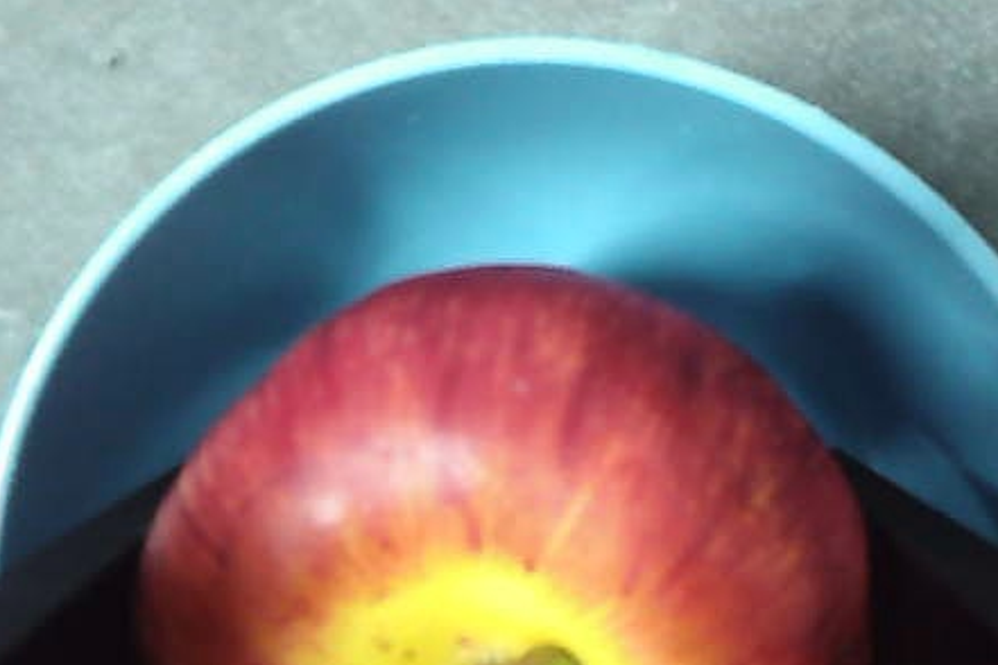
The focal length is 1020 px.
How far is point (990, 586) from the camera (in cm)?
8.9
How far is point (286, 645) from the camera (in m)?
0.08
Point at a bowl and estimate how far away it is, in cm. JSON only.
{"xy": [670, 177], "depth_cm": 12.6}
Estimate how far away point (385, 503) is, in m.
0.08
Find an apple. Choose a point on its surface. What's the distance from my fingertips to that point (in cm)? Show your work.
Where the fingertips would meet: pixel (524, 488), depth ≈ 12.3 cm
Apple: pixel (514, 534), depth ≈ 7.8 cm
Forward = object depth - fingertip depth = 7.8 - 12.3 = -4.5 cm
Right of the fingertips ≈ -0.1 cm
Down from the fingertips ≈ -0.7 cm
Total distance = √(forward² + right² + down²) = √((-4.5)² + (-0.1)² + (-0.7)²) = 4.6 cm
